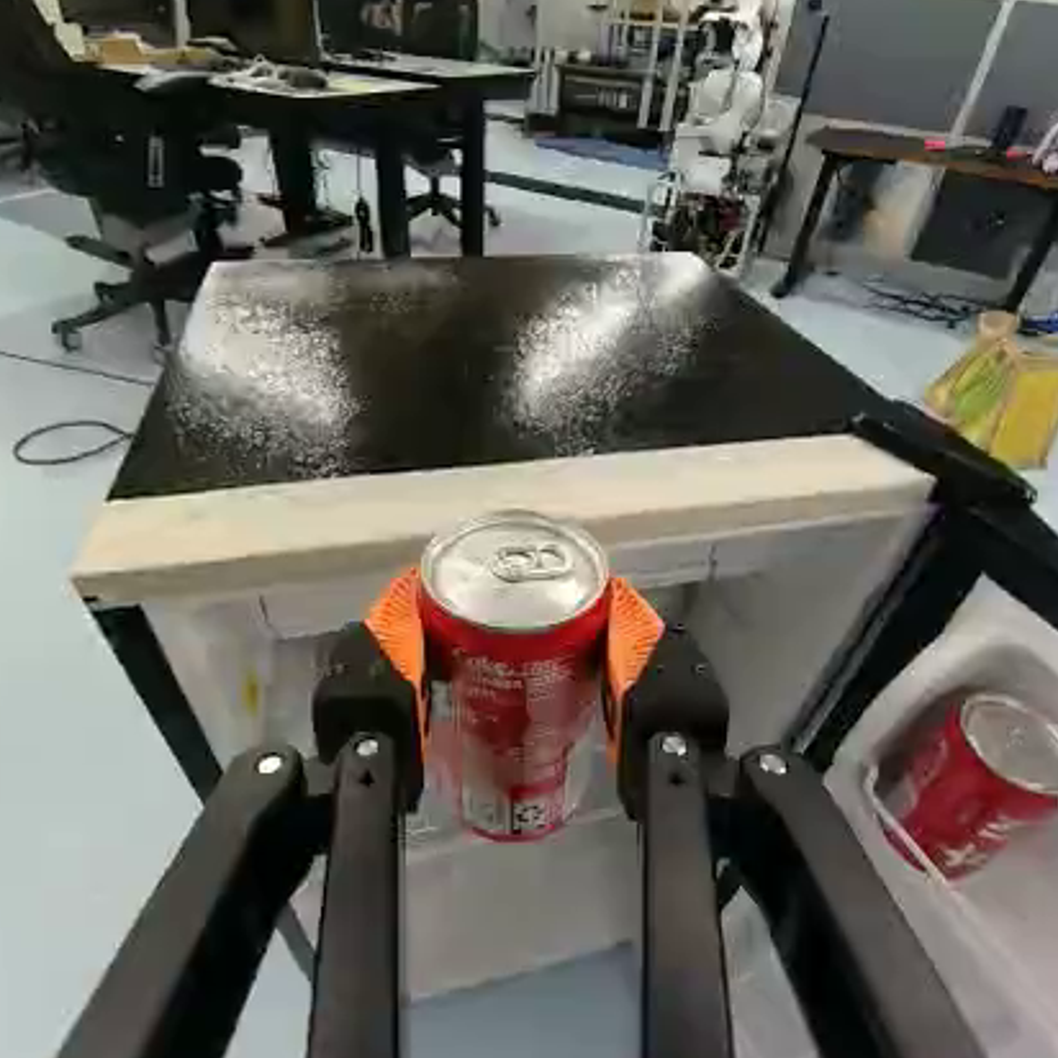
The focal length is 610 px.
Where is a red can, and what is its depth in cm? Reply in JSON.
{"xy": [514, 720], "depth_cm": 17.2}
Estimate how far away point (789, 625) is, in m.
0.481
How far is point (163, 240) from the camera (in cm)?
198.4
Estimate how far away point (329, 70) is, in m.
1.968
